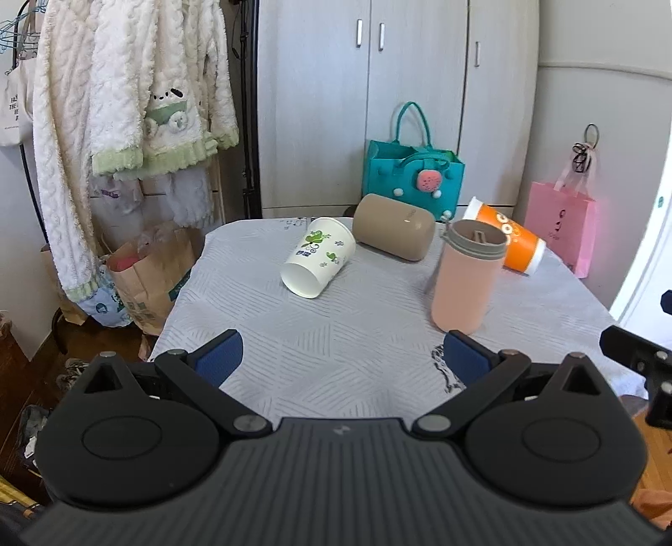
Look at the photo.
> Which side of the photo is the pink bag at pixel column 563, row 227 on, right or left?
Right.
> Does a push to the right in the image carry the white paper cup at pixel column 318, row 263 toward or away from the pink cup at pixel column 464, row 279?
Toward.
> If I exchange the positions of the pink cup at pixel column 464, row 279 and the white paper cup at pixel column 318, row 263, which way does the pink cup at pixel column 464, row 279 travel in this photo, right or left?
Left.
